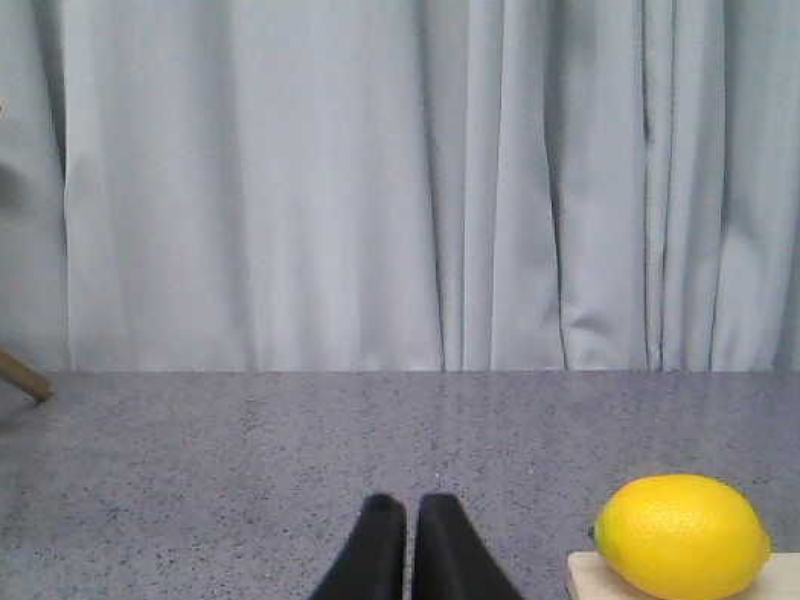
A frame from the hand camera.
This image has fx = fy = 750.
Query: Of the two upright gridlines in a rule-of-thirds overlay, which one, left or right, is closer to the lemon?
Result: right
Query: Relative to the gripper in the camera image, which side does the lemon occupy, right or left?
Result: right
